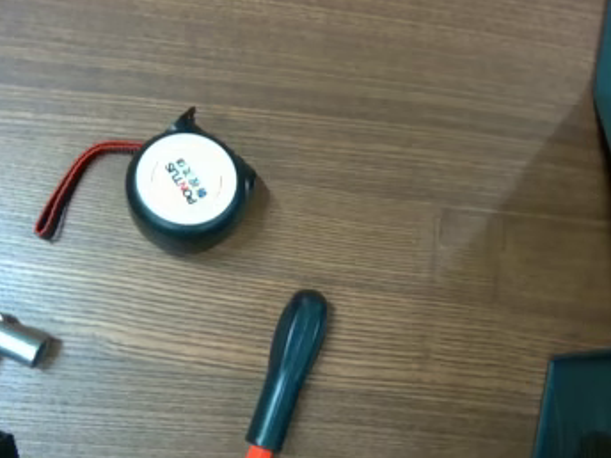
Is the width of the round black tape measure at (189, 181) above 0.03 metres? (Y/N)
Y
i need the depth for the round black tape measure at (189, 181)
0.257 metres
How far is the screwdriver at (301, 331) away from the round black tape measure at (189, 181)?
0.085 metres
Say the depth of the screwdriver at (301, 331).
0.268 metres
